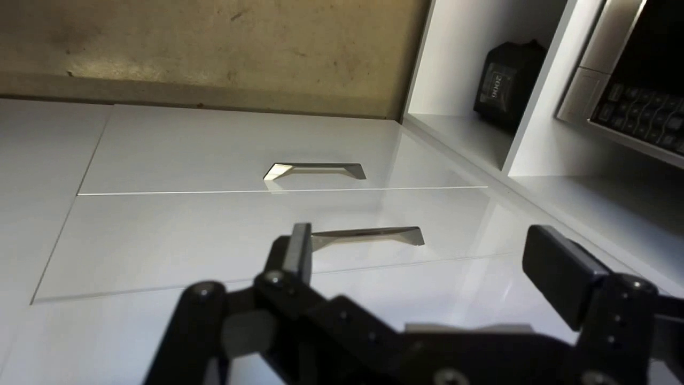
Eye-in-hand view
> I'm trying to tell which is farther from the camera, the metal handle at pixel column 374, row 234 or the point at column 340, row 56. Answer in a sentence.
Between the metal handle at pixel column 374, row 234 and the point at column 340, row 56, the greater distance from the camera belongs to the point at column 340, row 56.
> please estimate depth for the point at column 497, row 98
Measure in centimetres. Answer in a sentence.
The depth of the point at column 497, row 98 is 96.5 cm.
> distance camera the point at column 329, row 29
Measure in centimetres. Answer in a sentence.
Measured from the camera, the point at column 329, row 29 is 100.7 cm away.
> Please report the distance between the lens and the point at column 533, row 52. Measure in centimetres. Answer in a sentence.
The camera is separated from the point at column 533, row 52 by 90.1 cm.
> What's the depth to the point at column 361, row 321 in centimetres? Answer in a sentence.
The point at column 361, row 321 lies at roughly 9.0 cm from the camera.
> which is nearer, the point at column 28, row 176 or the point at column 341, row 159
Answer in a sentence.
The point at column 28, row 176 and the point at column 341, row 159 differ in depth, and the closer of them is the point at column 28, row 176.
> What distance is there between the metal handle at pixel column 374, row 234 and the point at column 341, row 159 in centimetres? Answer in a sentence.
distance from the metal handle at pixel column 374, row 234 to the point at column 341, row 159 is roughly 26.5 cm
